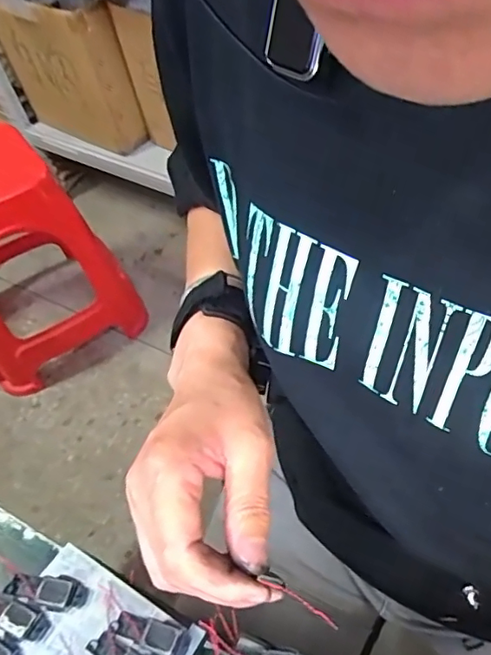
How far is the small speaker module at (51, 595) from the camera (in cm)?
28.2
